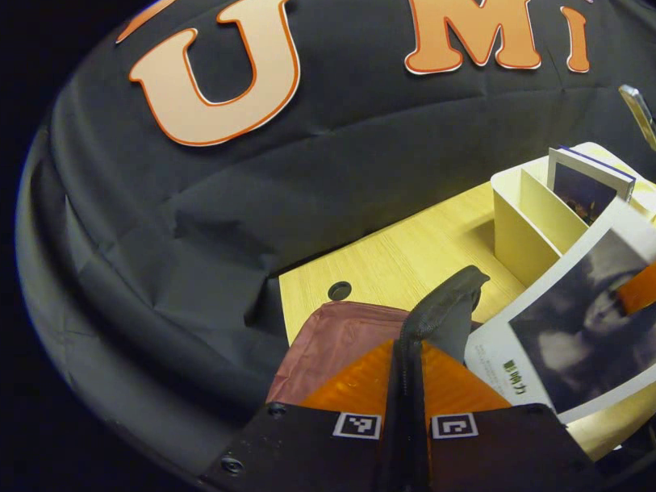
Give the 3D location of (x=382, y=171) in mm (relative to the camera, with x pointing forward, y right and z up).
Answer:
(506, 108, 177)

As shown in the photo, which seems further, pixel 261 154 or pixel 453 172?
pixel 453 172

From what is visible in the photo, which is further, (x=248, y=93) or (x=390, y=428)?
(x=248, y=93)

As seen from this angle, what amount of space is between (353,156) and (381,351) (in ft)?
1.406

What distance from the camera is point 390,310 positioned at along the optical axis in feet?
1.122

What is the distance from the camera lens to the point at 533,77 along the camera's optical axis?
1.082 feet

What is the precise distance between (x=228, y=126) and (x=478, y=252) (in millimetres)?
575

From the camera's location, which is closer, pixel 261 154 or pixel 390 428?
pixel 390 428

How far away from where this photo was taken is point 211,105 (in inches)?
13.70

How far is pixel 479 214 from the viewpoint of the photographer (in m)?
0.561

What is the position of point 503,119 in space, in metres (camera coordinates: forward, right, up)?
(0.427, 0.384, 0.343)

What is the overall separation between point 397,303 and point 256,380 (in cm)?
37.0

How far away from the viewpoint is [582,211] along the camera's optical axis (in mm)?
265

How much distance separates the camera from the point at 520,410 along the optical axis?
0.049 meters

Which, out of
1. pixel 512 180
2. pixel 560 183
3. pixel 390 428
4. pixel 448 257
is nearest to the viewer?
pixel 390 428

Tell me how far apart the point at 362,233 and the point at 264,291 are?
31.0 centimetres

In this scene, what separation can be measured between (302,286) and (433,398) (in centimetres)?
57.4

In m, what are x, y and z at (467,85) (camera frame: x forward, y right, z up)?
(0.357, 0.245, 0.365)

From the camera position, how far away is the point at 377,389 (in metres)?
0.090

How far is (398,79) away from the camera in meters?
0.347

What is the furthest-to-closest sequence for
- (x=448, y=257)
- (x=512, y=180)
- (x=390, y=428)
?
(x=448, y=257) → (x=512, y=180) → (x=390, y=428)

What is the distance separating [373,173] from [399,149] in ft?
0.251

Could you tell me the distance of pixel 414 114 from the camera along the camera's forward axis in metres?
0.409
